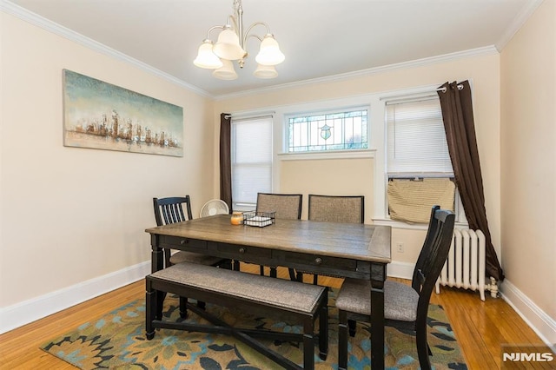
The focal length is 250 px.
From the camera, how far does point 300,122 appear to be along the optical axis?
3.58 meters

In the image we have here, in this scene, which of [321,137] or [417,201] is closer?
[417,201]

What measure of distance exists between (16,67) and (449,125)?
387 cm

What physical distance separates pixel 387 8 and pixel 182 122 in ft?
8.85

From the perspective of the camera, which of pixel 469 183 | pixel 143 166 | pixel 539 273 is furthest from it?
pixel 143 166

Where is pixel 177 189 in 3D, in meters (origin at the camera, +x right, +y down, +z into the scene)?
(-1.37, 0.07, 3.44)

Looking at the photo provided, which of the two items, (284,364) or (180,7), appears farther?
(180,7)

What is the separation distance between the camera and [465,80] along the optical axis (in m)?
2.63

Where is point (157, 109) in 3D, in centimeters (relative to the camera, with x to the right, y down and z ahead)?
(-149, -93, 312)

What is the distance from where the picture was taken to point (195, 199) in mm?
3754

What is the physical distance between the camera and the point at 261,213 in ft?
8.03

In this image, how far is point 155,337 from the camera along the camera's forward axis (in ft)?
5.98

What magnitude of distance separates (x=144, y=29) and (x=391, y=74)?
2633 mm

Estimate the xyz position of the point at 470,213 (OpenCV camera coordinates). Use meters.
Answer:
(1.94, 0.28, 2.54)

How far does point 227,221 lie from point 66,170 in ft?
4.98

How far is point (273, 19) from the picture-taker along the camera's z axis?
2090mm

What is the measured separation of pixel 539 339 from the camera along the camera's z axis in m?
1.78

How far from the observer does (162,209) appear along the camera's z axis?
2.47m

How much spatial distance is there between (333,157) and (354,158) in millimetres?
272

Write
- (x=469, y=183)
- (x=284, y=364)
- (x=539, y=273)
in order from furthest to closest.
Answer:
1. (x=469, y=183)
2. (x=539, y=273)
3. (x=284, y=364)

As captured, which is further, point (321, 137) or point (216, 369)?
point (321, 137)

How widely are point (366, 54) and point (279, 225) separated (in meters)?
2.04

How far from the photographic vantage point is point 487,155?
258 centimetres
